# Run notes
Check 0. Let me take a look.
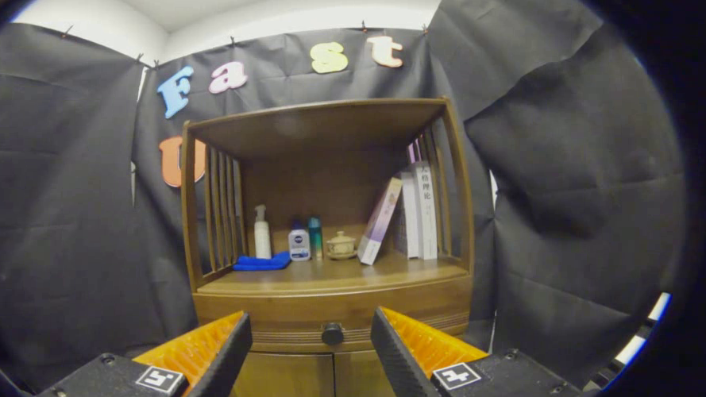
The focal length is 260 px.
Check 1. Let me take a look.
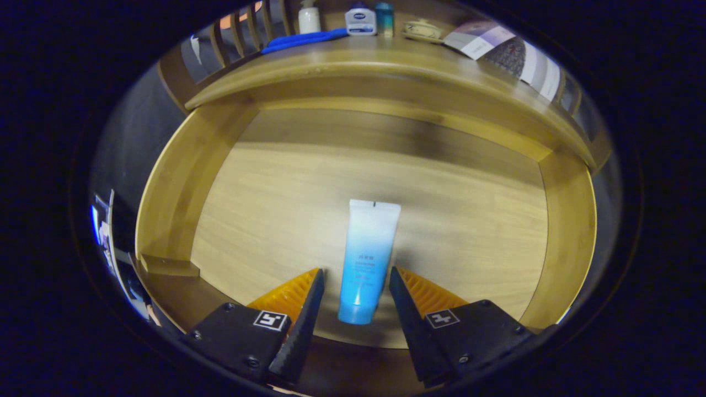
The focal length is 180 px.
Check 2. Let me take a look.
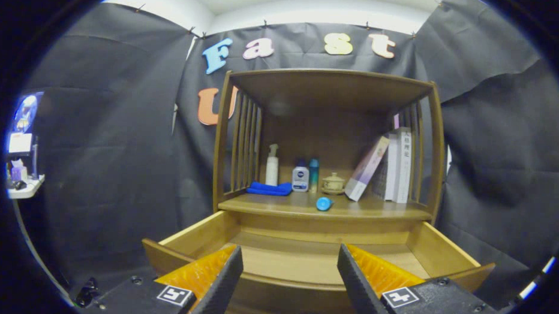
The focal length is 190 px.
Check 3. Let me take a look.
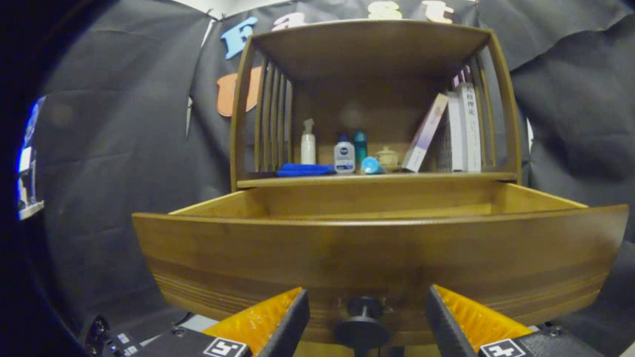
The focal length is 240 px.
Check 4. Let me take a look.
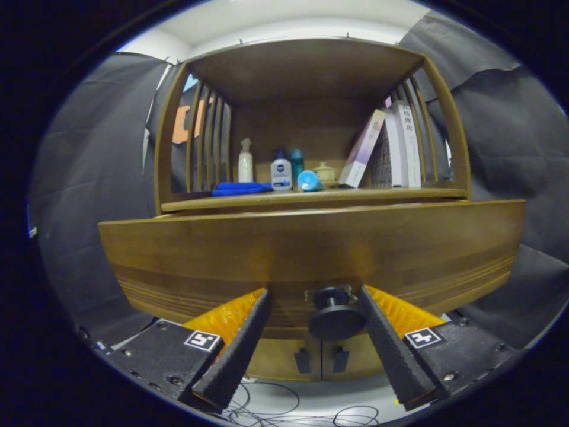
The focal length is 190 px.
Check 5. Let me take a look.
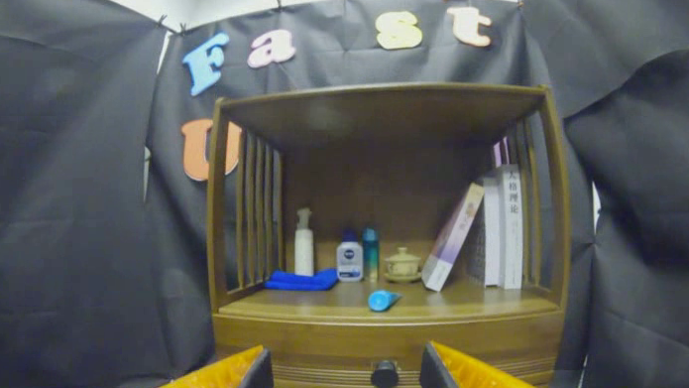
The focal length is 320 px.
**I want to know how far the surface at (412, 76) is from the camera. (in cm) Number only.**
119.2

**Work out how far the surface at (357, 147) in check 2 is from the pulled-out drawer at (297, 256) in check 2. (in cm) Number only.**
52.7

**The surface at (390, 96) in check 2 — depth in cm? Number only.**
49.9

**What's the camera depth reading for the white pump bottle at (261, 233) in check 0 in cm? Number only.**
71.3

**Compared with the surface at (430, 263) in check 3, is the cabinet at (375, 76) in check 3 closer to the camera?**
no

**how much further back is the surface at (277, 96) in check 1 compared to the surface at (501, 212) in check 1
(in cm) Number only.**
3.2

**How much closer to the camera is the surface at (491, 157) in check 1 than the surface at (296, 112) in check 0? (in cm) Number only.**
27.7

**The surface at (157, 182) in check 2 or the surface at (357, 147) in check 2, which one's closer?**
surface at (357, 147) in check 2

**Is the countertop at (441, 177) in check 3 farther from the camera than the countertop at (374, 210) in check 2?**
no

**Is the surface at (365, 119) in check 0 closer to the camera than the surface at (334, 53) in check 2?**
yes

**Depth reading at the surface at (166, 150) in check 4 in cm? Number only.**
28.8

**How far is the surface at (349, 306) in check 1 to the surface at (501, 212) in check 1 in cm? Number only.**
20.7

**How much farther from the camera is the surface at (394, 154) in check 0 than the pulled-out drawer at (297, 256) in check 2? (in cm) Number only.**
42.0

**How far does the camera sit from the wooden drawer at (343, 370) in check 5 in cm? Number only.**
39.1

